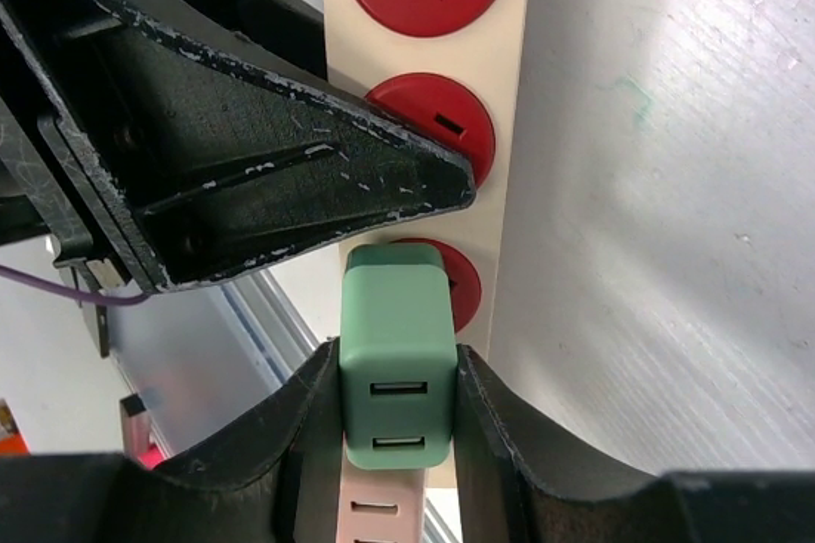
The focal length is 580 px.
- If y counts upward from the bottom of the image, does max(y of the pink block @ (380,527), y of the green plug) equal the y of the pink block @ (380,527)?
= no
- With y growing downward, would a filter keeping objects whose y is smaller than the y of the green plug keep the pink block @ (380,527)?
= no
